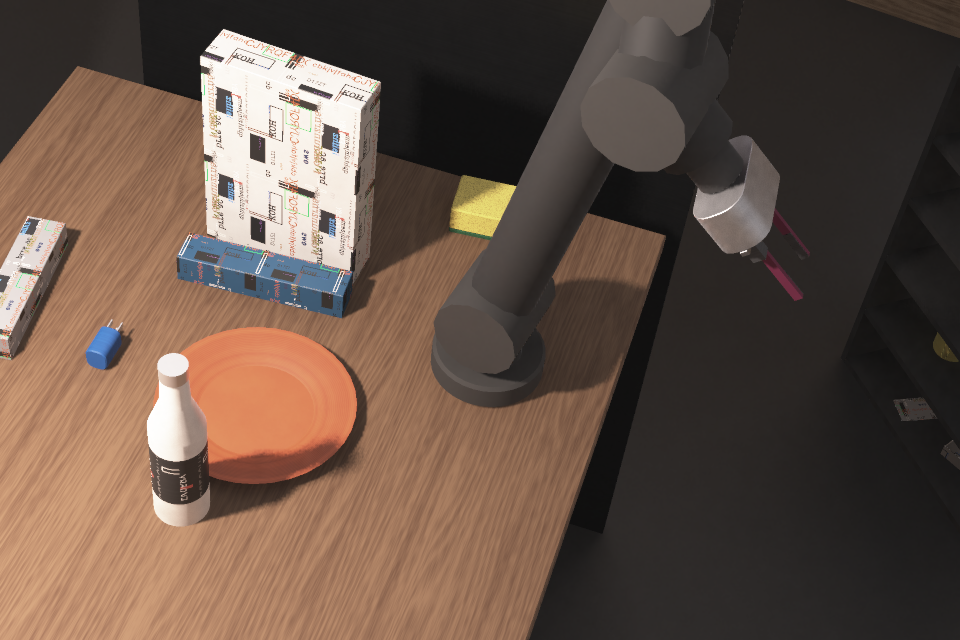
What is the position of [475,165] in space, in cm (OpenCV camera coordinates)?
(-0.7, -22.8, 241.7)

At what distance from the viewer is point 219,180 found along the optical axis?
1.957 m

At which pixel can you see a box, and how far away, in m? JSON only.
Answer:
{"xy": [27, 277], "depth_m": 1.911}

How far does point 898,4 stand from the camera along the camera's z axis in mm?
4071

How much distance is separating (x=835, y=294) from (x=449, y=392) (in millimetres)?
1714

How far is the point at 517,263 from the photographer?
5.711 ft

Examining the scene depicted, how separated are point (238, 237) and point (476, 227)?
29.8cm

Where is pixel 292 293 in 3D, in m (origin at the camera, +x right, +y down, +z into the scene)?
(-0.224, -0.032, 1.952)

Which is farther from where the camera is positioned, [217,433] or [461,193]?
[461,193]

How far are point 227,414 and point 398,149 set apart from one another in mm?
716

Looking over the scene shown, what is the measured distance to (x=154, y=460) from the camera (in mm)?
1673

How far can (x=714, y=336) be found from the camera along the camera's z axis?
330.4 cm

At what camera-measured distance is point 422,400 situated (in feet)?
6.208

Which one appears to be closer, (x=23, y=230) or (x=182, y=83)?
(x=23, y=230)

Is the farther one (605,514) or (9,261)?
(605,514)

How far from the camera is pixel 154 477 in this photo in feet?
5.569

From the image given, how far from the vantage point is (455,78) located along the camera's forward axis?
231.2 cm

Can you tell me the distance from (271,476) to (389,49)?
773 millimetres
